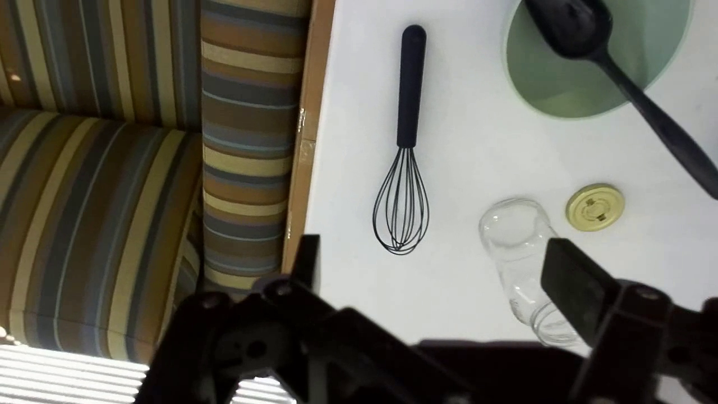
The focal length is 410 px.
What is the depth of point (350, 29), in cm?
41.4
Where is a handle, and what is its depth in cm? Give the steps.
Pixel: (415, 34)
Edges: (404, 147), (415, 24)
Apparent size = sqrt((415 - 404)^2 + (147 - 24)^2) = 123 px
True size ≈ 12.7 cm
Distance from the camera = focal length * true size / apparent size = 410 * 12.7 / 123 = 42.3 cm
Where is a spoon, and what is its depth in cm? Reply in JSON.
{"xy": [574, 21], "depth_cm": 36.1}
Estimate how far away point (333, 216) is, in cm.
53.1
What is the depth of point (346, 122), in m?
0.464
